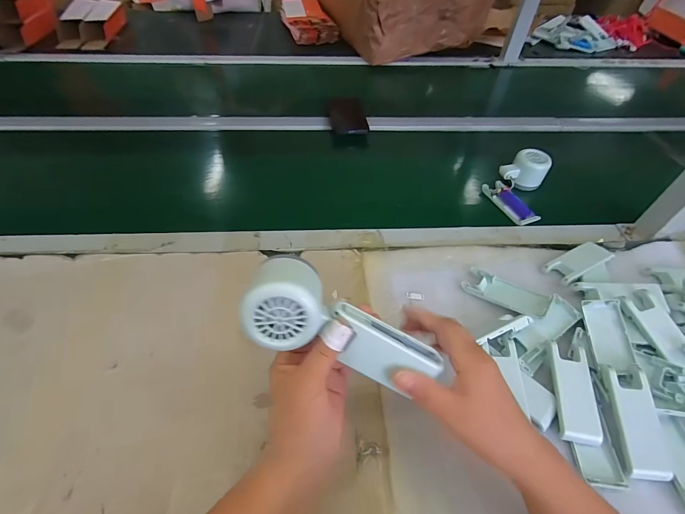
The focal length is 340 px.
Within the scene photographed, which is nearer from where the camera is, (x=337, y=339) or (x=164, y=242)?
(x=337, y=339)

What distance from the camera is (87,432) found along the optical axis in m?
0.341

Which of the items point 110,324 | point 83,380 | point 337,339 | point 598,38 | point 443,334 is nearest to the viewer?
point 337,339

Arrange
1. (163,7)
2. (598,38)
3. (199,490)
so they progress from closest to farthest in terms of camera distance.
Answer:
(199,490) → (598,38) → (163,7)

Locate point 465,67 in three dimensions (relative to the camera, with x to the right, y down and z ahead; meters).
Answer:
(0.356, -0.546, 0.966)

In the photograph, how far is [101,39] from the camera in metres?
0.960

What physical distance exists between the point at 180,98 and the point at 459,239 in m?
1.338

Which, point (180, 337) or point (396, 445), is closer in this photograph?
point (396, 445)

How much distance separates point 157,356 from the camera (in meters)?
0.402

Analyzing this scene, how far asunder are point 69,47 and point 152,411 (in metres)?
1.143

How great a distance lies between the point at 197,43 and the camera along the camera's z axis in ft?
3.902

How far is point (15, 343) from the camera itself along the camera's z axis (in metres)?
0.396

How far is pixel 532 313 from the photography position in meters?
0.401

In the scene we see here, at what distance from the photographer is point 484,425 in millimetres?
253

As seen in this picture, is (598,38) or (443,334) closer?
(443,334)

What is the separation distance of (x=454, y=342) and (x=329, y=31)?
41.57 inches

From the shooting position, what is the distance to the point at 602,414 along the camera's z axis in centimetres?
34.2

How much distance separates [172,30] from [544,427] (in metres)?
1.460

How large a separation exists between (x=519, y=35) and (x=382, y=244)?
32.93 inches

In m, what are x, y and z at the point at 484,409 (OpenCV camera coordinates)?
(0.109, 0.116, 0.255)

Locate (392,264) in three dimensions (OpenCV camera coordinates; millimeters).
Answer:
(71, 11, 475)

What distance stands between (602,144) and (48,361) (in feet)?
3.921

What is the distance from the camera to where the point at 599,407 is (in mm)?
345
